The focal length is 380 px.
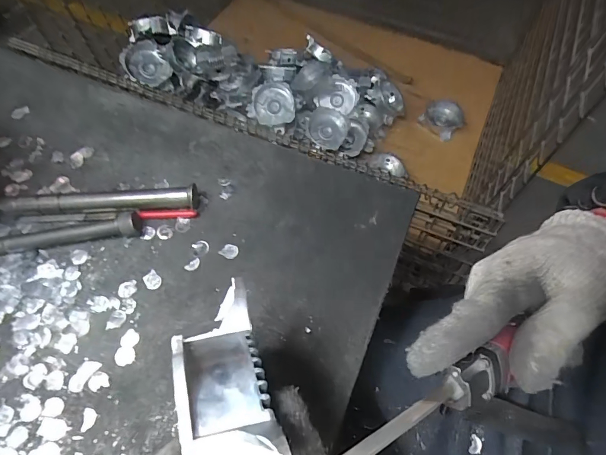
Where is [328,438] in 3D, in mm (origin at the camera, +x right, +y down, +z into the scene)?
(21, 169, 295)

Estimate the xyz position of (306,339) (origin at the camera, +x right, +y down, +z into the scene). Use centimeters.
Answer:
(0.4, 9.9, 32.9)

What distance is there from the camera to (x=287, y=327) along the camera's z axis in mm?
336

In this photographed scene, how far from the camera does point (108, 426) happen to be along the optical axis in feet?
0.990

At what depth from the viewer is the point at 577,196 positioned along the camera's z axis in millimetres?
304

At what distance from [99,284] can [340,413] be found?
0.247 m

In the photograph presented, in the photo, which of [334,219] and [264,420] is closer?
[264,420]

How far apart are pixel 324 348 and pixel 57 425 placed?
0.218 m

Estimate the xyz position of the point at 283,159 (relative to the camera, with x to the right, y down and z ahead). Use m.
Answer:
(-0.020, -0.074, 0.423)

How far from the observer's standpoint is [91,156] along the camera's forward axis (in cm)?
43.4

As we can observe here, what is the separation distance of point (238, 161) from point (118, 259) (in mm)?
157

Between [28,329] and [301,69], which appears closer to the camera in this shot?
[28,329]

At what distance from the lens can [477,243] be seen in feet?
2.520

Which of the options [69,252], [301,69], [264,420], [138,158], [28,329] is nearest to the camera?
[264,420]

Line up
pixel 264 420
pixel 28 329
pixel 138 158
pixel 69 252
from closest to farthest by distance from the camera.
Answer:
pixel 264 420
pixel 28 329
pixel 69 252
pixel 138 158

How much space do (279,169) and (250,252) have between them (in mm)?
102

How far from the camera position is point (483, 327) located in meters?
0.206

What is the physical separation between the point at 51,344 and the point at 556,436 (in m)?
0.412

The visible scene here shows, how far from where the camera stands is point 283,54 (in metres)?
1.281

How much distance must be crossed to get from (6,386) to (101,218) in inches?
6.40

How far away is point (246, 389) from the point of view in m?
0.179

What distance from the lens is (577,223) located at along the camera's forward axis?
0.260 m
